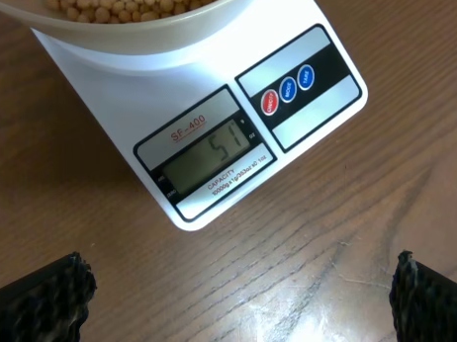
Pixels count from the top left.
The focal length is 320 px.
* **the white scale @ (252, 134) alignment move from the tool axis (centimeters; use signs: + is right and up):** [0.6, 0.1]
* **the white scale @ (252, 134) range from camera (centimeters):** 19.9
